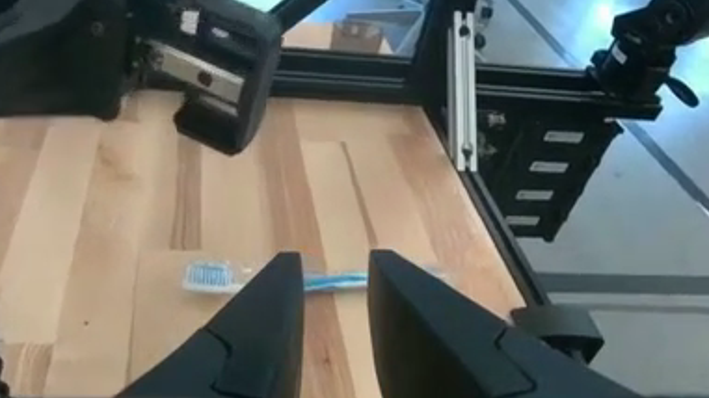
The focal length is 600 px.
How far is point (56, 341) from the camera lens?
34.4 cm

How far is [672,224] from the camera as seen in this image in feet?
6.874

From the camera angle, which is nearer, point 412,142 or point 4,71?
point 4,71

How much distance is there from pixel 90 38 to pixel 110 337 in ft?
0.719

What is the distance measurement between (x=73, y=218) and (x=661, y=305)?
173.7 centimetres

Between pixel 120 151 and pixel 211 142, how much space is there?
0.291 m

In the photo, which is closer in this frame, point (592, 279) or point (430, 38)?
point (430, 38)

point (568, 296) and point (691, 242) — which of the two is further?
point (691, 242)

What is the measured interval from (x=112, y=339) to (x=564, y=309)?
30.5cm

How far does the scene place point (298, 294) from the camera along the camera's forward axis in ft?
0.289

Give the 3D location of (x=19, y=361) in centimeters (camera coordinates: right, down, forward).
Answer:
(-19.2, 9.4, 32.9)

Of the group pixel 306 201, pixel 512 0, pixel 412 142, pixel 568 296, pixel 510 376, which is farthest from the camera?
pixel 512 0

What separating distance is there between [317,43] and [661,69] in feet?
1.219

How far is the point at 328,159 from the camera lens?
0.540 metres

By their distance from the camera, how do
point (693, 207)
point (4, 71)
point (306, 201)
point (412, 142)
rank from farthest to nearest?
point (693, 207), point (412, 142), point (306, 201), point (4, 71)

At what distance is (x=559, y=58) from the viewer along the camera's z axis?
2830 millimetres

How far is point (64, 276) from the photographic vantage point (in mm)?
380

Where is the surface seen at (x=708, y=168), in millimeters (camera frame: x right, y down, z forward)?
(1324, -121, 2427)

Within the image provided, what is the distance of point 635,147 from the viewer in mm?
2452

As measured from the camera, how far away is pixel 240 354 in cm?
6.7

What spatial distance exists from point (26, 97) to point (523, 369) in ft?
0.608

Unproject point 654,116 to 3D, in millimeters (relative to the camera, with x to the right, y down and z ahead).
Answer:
(337, -95, 720)

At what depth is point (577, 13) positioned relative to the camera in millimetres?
3349
